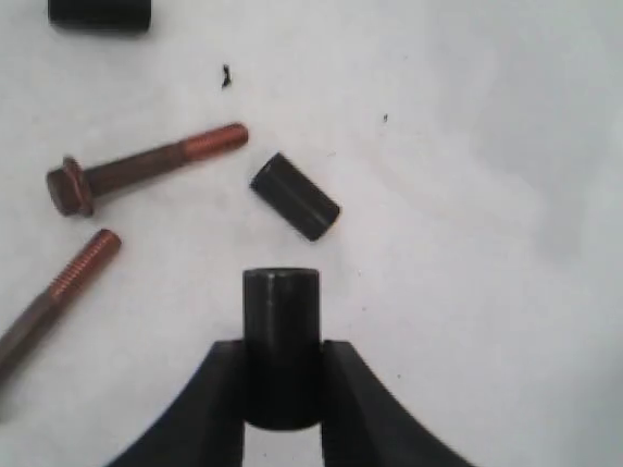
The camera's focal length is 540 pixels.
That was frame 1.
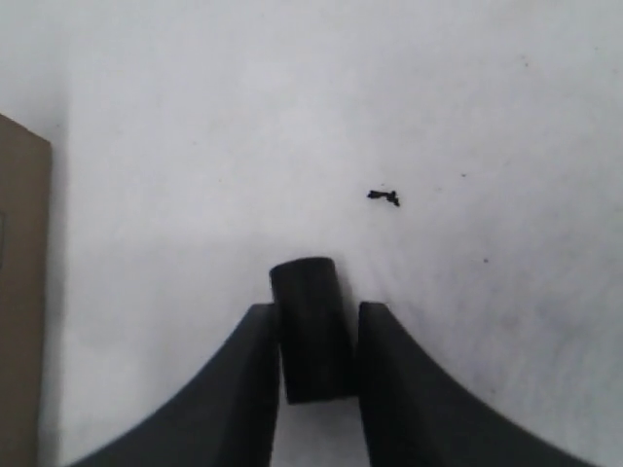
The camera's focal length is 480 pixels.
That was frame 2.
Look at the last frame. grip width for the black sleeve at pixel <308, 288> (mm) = 16
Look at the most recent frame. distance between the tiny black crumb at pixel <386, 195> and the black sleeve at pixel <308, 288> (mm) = 38
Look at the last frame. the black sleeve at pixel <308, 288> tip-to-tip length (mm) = 31
